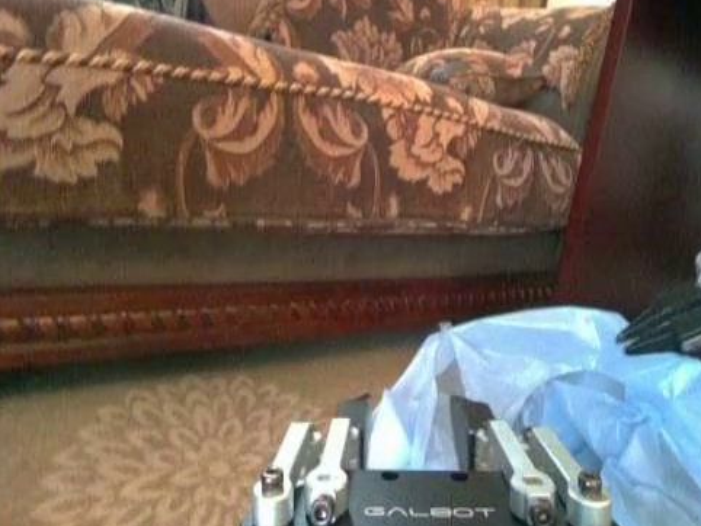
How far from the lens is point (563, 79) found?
1.246m

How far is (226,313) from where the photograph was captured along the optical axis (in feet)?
2.728

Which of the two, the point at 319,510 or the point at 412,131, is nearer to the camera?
the point at 319,510

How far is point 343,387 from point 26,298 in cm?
53.1

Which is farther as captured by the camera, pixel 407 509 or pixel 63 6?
pixel 63 6

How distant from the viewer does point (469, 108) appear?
0.965 meters

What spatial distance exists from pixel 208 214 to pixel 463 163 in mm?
499

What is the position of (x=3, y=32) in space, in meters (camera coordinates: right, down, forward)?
(-0.401, -0.201, 0.582)

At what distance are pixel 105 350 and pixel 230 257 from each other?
21.2cm

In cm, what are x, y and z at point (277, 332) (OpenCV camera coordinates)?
(-13.3, 9.5, 88.5)

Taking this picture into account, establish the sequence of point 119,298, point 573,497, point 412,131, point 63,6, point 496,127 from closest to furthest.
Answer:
point 573,497, point 63,6, point 119,298, point 412,131, point 496,127

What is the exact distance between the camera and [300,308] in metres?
0.900

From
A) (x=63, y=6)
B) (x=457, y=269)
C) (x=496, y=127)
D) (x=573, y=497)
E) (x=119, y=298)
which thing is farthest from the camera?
(x=457, y=269)

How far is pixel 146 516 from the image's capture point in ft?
2.080

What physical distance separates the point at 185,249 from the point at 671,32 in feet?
2.644

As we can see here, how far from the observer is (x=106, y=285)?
745 millimetres

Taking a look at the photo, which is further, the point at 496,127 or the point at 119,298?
the point at 496,127

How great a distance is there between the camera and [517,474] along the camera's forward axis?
0.130m

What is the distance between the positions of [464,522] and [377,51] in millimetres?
1454

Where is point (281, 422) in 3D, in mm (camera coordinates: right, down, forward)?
(-118, 208, 838)

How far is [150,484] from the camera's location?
675mm

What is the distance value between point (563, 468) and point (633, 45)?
0.700 m

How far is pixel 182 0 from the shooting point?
1140mm
